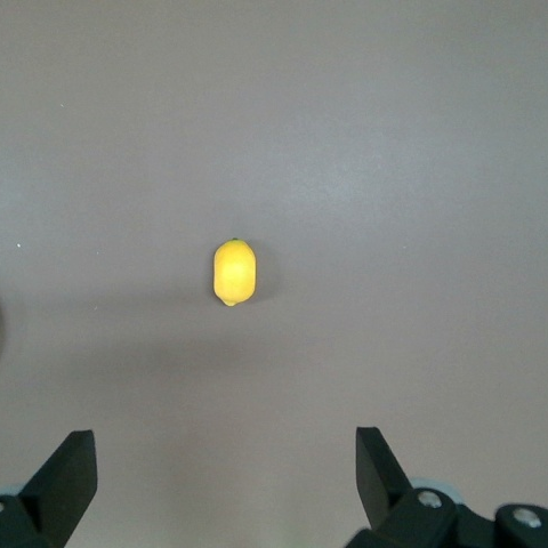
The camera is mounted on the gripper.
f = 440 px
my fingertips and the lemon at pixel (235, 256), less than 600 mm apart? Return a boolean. True
